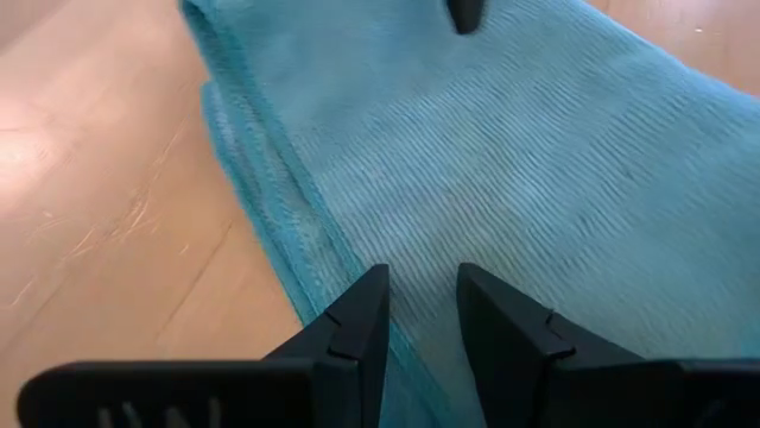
Getting the TCP in line with the light blue towel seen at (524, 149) takes 3.9 cm right and 3.2 cm up.
The forward offset of the light blue towel from the gripper's fingertips along the approach axis is 3.8 cm.
